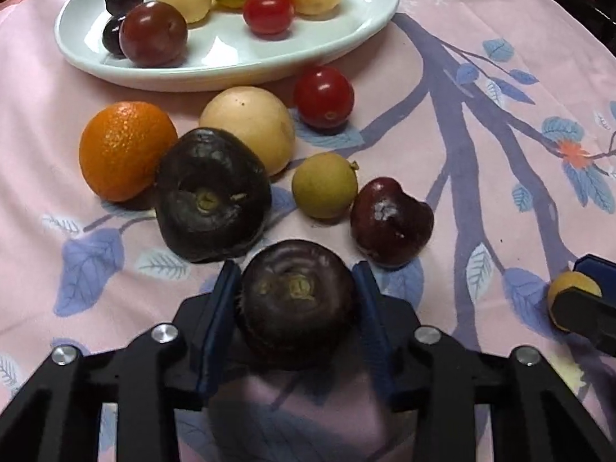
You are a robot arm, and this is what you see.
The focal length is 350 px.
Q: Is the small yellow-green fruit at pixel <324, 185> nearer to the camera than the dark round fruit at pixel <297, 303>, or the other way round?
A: dark round fruit
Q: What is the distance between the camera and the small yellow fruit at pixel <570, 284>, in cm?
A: 10.3
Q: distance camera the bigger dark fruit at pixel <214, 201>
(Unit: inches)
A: 4.6
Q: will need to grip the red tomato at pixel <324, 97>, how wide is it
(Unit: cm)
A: 3.0
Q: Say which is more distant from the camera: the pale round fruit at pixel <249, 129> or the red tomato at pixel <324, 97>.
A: red tomato
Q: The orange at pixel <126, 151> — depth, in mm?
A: 121
